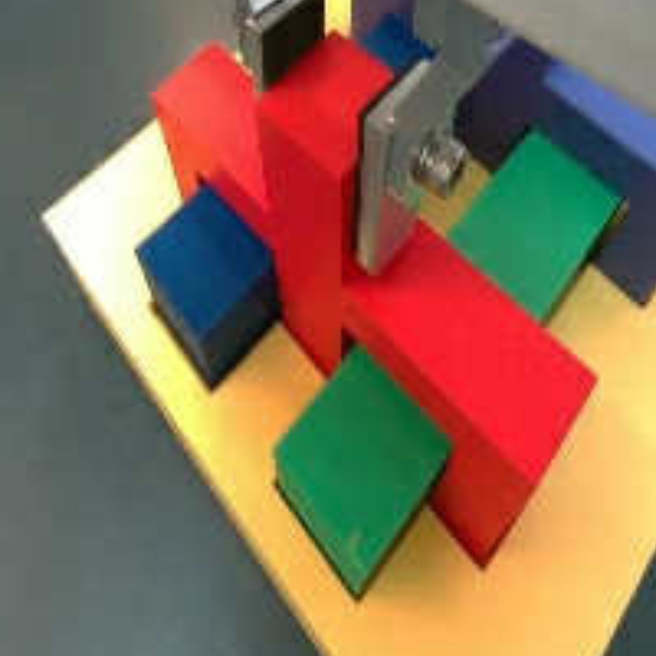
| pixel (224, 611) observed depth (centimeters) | 20.9 |
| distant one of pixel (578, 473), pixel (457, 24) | pixel (578, 473) |
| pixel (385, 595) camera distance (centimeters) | 16.2 |
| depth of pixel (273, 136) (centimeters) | 12.9 |
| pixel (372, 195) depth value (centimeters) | 11.9 |
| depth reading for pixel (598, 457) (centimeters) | 18.0 |
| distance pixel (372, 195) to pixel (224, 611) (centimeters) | 15.2 |
